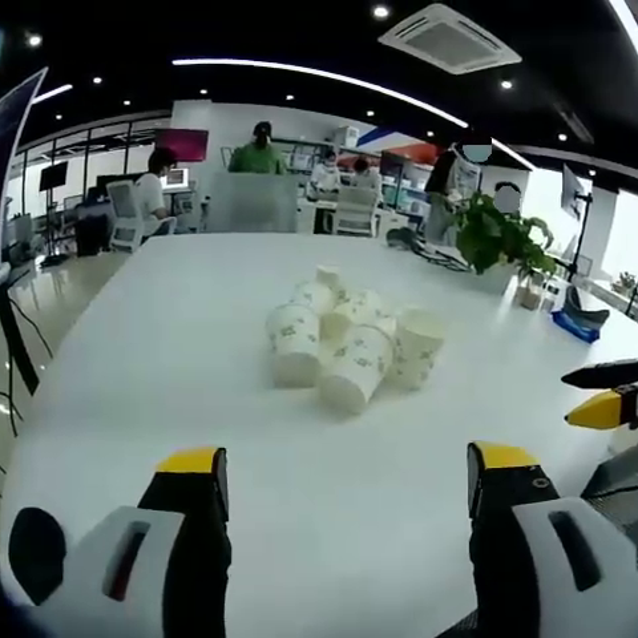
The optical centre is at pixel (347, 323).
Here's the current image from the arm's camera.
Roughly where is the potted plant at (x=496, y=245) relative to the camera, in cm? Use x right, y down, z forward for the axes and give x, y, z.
(43.6, -21.7, 71.4)
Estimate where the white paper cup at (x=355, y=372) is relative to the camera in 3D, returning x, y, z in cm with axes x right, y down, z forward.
(0.9, 5.2, 27.4)
